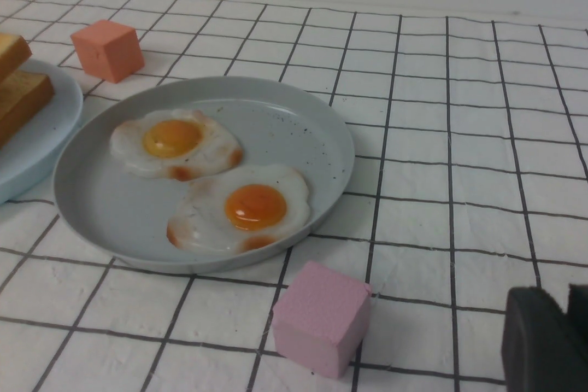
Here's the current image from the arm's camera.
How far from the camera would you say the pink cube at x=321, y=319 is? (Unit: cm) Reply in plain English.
The depth of the pink cube at x=321, y=319 is 21.9 centimetres.
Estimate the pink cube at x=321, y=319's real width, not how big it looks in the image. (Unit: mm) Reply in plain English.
A grasp on the pink cube at x=321, y=319 requires a jaw opening of about 44 millimetres.
